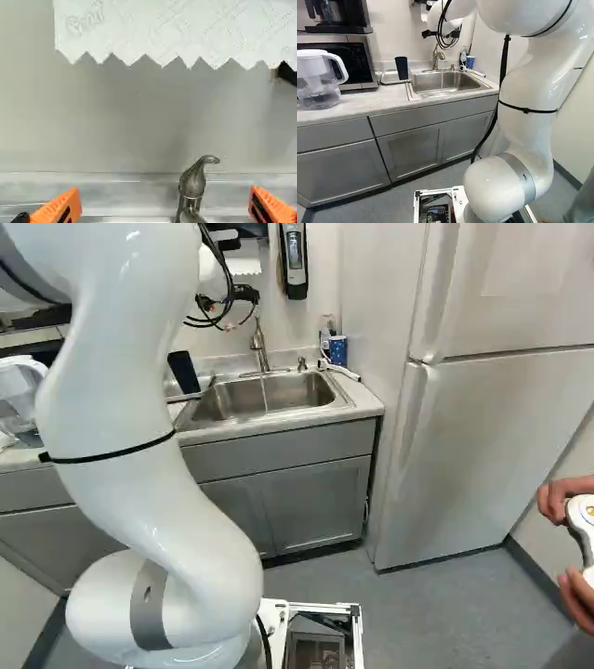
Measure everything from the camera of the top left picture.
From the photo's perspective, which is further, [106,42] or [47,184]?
[47,184]

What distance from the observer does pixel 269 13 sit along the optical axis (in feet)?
0.540

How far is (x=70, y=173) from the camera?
1.626 feet

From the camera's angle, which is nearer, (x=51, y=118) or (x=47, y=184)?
(x=51, y=118)

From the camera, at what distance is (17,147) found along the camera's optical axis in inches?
18.46

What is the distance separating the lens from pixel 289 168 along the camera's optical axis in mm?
484

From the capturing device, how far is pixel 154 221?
0.479 meters

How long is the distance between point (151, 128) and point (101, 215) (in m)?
0.259

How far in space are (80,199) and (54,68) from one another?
304mm

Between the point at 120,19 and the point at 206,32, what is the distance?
64mm

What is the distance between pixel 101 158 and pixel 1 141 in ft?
0.685

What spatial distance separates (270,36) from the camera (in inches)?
6.57

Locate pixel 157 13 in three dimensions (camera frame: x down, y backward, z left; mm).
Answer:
(-69, -165, -7)

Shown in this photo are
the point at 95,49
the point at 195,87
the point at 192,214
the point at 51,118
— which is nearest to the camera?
the point at 95,49

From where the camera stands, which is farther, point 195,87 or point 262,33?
point 195,87

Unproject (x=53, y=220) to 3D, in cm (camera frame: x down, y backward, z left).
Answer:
(7.2, -13.5, 6.2)

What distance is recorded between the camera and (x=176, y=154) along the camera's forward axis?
0.469 m

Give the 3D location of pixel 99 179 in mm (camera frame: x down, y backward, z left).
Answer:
(159, -486, 114)

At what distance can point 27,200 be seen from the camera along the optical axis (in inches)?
19.67

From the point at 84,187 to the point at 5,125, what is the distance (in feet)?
0.673

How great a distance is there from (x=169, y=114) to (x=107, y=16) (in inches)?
10.90

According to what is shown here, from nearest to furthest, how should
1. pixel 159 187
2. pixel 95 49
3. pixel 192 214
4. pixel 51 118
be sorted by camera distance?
pixel 95 49
pixel 192 214
pixel 51 118
pixel 159 187

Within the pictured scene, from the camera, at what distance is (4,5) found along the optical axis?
0.346 metres
